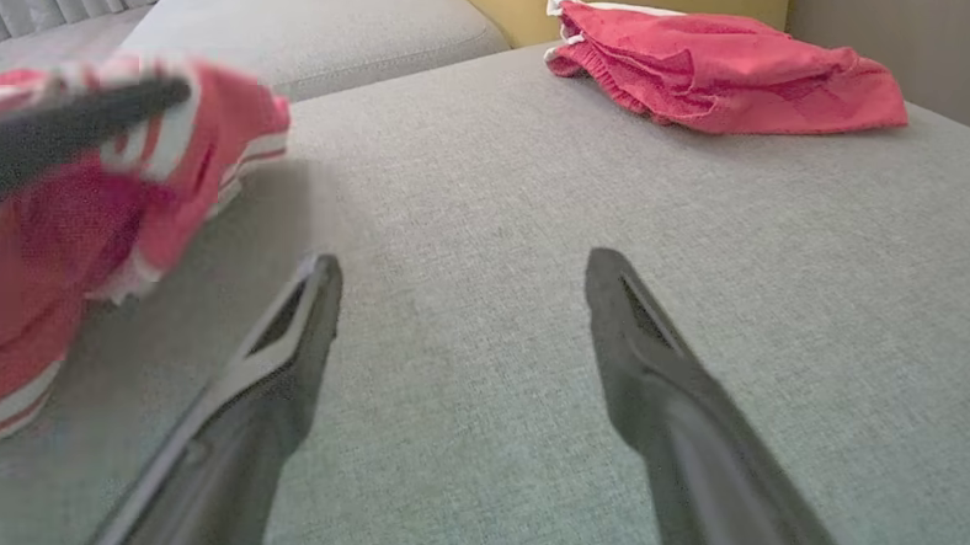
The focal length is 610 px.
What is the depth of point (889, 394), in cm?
20.1
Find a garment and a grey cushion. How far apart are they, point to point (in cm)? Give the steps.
Garment: at (703, 70), depth ~ 31.3 cm
Grey cushion: at (271, 11), depth ~ 86.3 cm
Offset in the image plane ~ 44.9 cm
Depth offset = 86.3 - 31.3 = 55.0 cm
Straight-line distance = sqrt(offset in the image plane**2 + depth offset**2) = sqrt(44.9**2 + 55.0**2) = 71.0 cm
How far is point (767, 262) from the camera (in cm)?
25.4
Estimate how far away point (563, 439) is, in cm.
20.3
